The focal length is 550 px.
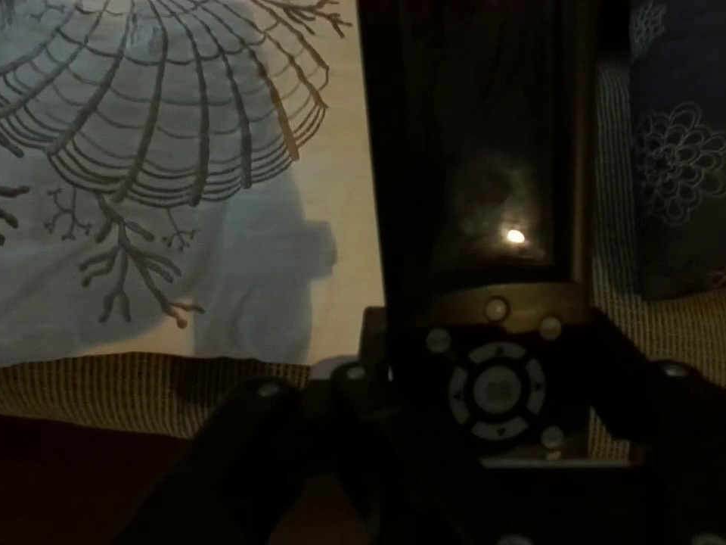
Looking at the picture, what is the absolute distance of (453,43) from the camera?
0.121 metres

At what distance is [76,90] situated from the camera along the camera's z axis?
286mm

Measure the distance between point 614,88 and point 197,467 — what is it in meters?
0.612

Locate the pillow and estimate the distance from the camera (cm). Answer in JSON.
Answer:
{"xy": [345, 228], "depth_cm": 31.2}

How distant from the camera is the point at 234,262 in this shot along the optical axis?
0.990 feet

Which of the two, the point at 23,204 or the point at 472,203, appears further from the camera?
the point at 23,204

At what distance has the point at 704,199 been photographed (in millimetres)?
416

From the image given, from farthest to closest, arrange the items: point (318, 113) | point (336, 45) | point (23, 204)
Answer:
1. point (336, 45)
2. point (318, 113)
3. point (23, 204)

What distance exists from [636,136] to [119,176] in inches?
15.86

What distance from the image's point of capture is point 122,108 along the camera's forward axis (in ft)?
0.951

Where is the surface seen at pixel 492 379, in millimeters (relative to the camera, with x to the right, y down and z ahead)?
(34, 28, 143)

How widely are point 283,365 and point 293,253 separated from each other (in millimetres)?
80

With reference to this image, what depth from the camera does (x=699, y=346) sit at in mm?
441

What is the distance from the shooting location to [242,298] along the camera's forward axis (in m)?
0.308

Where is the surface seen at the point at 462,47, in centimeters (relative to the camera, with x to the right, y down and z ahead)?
(2.2, -4.9, 12.1)

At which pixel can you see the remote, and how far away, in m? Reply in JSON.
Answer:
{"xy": [494, 189], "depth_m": 0.133}

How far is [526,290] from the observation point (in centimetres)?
13.9

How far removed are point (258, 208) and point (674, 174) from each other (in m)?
0.330

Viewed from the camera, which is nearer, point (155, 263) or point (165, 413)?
point (155, 263)
